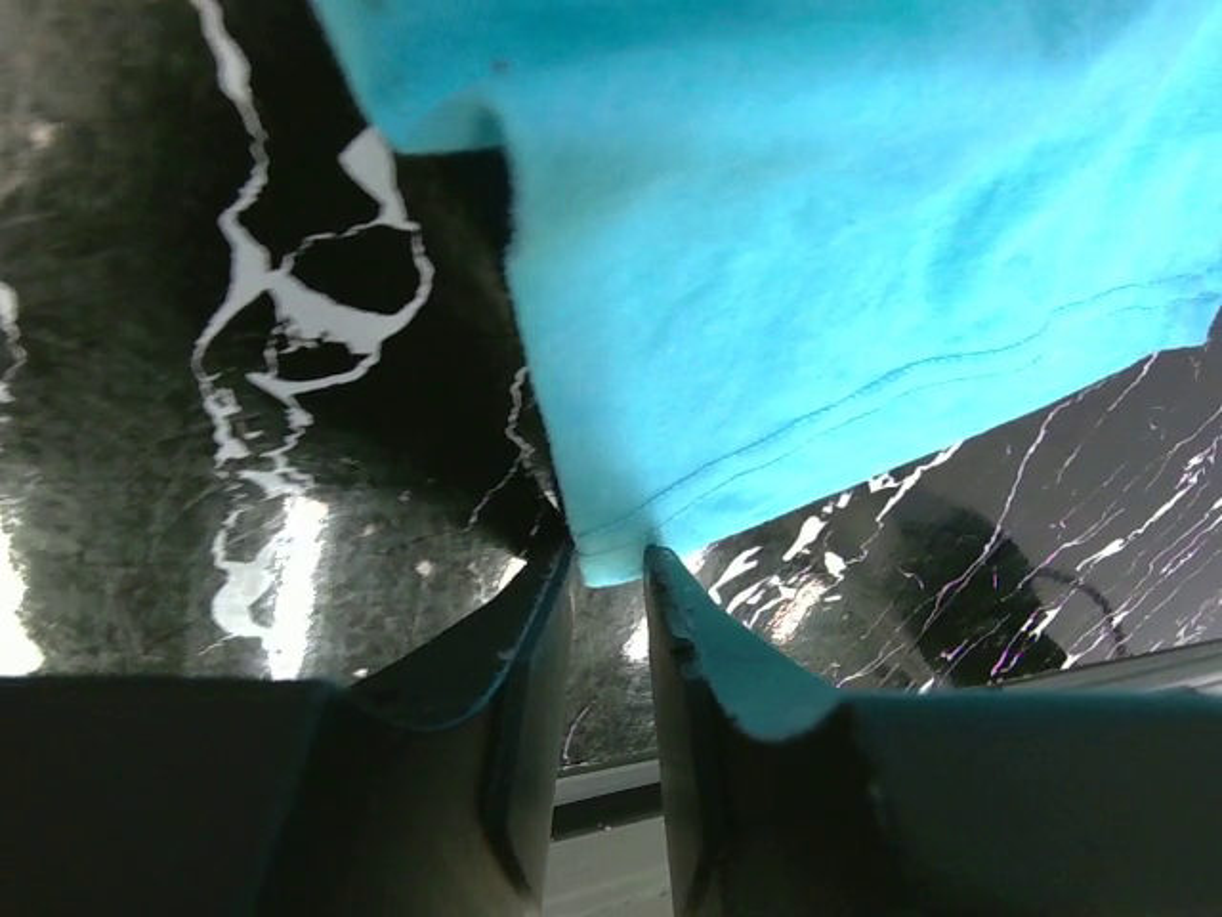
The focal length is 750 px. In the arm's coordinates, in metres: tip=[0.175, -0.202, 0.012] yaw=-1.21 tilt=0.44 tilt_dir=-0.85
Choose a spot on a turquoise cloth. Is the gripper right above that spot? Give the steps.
Turquoise cloth: at (829, 237)
Going straight down, the gripper lands at: (598, 550)
Gap right in the picture ≈ 0.039 m
Gap up in the picture ≈ 0.061 m
Picture right, in the arm's axes = (cos(yaw), sin(yaw)) = (cos(-1.21), sin(-1.21)) = (0.353, -0.936)
Picture up, in the arm's axes = (-sin(yaw), cos(yaw)) = (0.936, 0.353)
Move = gap right × picture right + gap up × picture up = 0.039 × (0.353, -0.936) + 0.061 × (0.936, 0.353) = (0.071, -0.015) m
Target = tip + move = (0.175, -0.202) + (0.071, -0.015) = (0.246, -0.217) m
Distance to move = √(0.071² + (-0.015)²) = 0.073 m
Lined up (within 0.02 m)? 0.073 ≥ 0.02, so no
